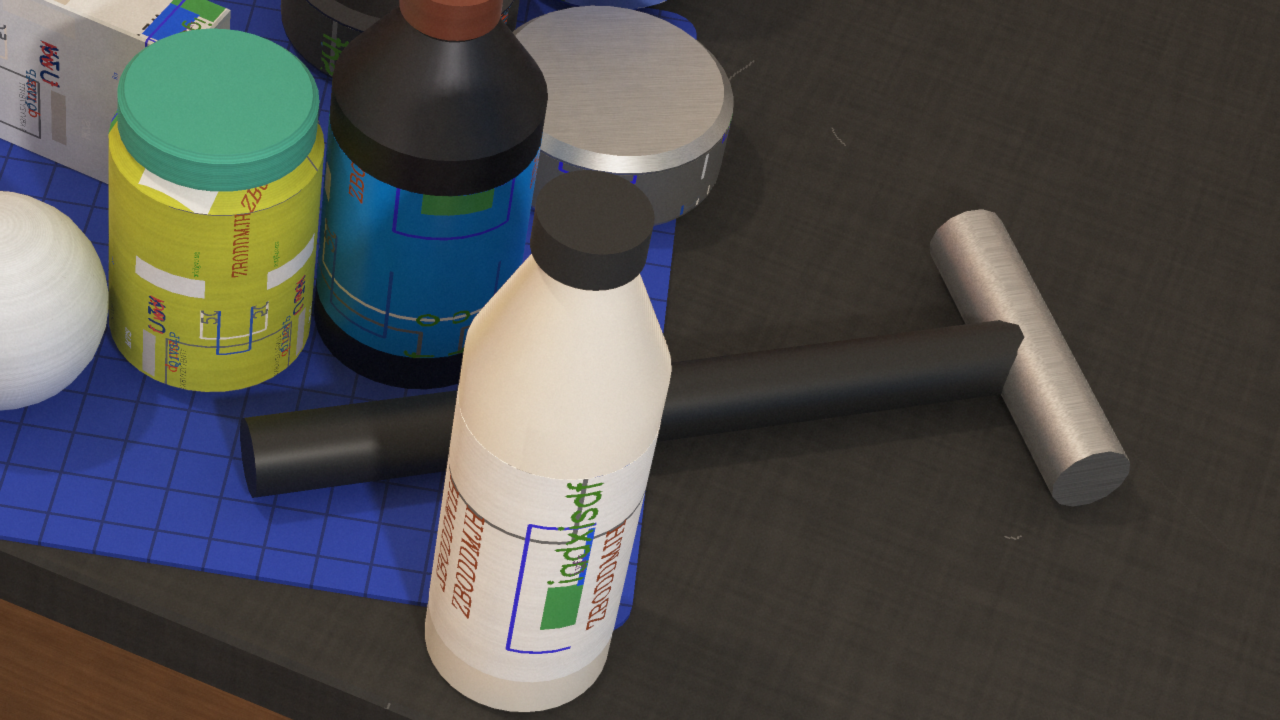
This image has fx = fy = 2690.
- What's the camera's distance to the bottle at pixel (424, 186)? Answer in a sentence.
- It's 79.6 cm away.
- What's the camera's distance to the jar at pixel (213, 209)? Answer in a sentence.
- It's 78.3 cm away.
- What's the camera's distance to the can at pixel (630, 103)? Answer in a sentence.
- It's 91.6 cm away.
